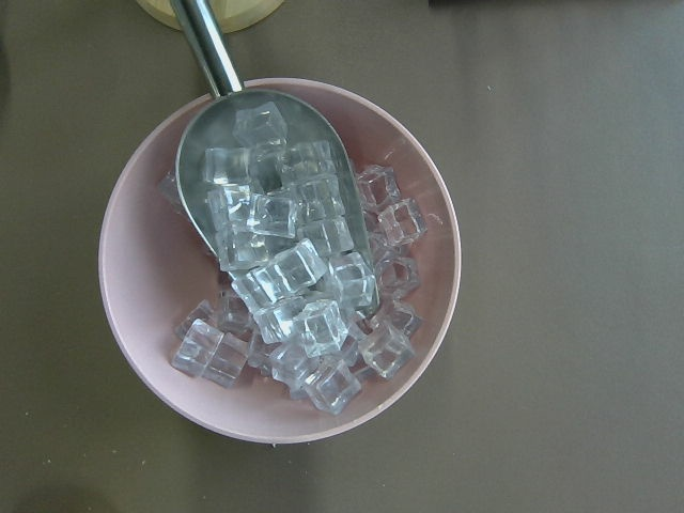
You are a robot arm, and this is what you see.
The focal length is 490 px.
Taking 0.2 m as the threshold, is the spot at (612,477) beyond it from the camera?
Yes.
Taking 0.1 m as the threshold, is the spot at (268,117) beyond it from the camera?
Yes.
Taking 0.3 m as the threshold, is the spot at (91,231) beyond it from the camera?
Yes.
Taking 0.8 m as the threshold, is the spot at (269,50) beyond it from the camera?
No.
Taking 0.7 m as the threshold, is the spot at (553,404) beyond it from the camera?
No.
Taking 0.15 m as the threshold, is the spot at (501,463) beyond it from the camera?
Yes.
